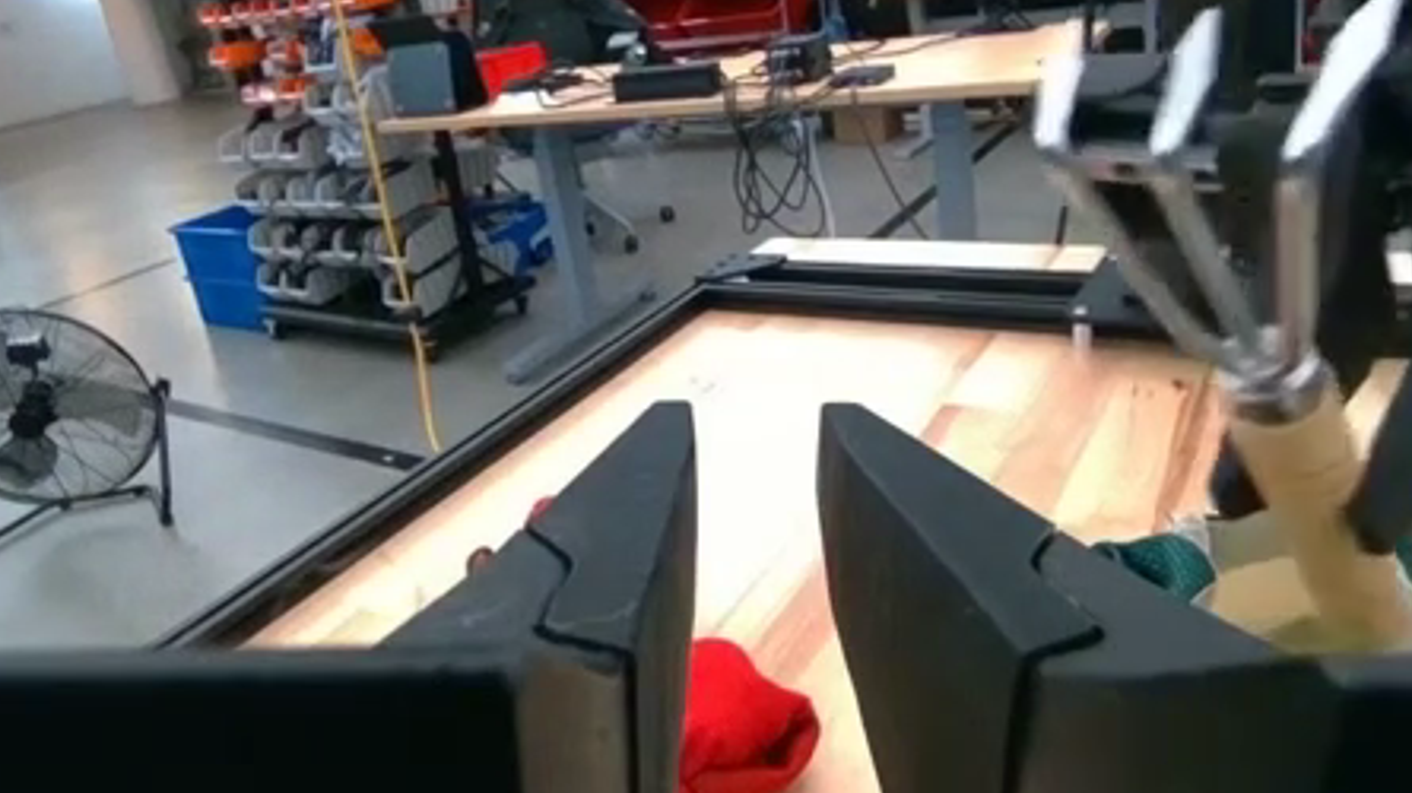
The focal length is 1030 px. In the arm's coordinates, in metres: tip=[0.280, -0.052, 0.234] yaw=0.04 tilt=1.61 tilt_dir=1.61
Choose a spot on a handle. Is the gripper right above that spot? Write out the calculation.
Handle: pixel (1299, 455)
Going straight down, the gripper lands: below the image
Error right in the image ≈ 0.089 m
Error up in the image ≈ 0.051 m
Image right, in the arm's axes = (cos(yaw), sin(yaw)) = (cos(0.04), sin(0.04)) = (0.999, 0.040)
Image up, in the arm's axes = (-sin(yaw), cos(yaw)) = (-0.040, 0.999)
Move = error right * image right + error up * image up = 0.089 * (0.999, 0.040) + 0.051 * (-0.040, 0.999) = (0.087, 0.055) m
Target = tip + move = (0.280, -0.052) + (0.087, 0.055) = (0.367, 0.003) m
Length of the move = sqrt(0.087^2 + 0.055^2) = 0.103 m
Lined up (within 0.02 m)? 0.103 >= 0.02, so no
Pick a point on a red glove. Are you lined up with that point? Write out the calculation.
Red glove: pixel (747, 727)
Going straight down, the gripper lands: below the image
Error right in the image ≈ -0.002 m
Error up in the image ≈ 0.203 m
Image right, in the arm's axes = (cos(yaw), sin(yaw)) = (cos(0.04), sin(0.04)) = (0.999, 0.040)
Image up, in the arm's axes = (-sin(yaw), cos(yaw)) = (-0.040, 0.999)
Move = error right * image right + error up * image up = -0.002 * (0.999, 0.040) + 0.203 * (-0.040, 0.999) = (-0.010, 0.203) m
Target = tip + move = (0.280, -0.052) + (-0.010, 0.203) = (0.270, 0.151) m
Length of the move = sqrt((-0.010)^2 + 0.203^2) = 0.203 m
Lined up (within 0.02 m)? 0.203 >= 0.02, so no
